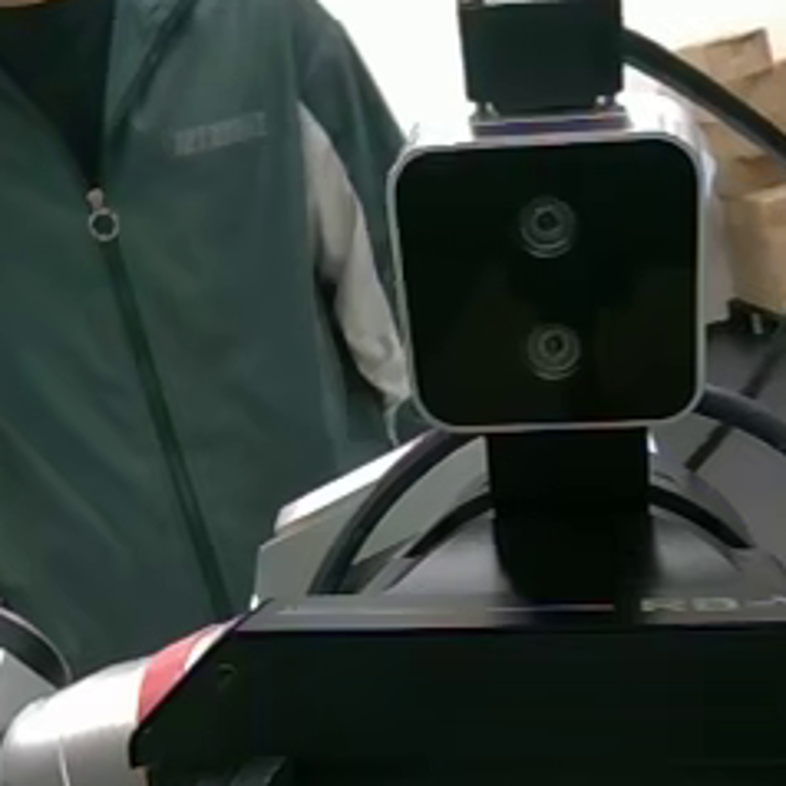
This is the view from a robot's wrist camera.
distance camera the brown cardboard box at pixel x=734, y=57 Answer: The z-distance from the camera to the brown cardboard box at pixel x=734, y=57 is 4.539 metres.
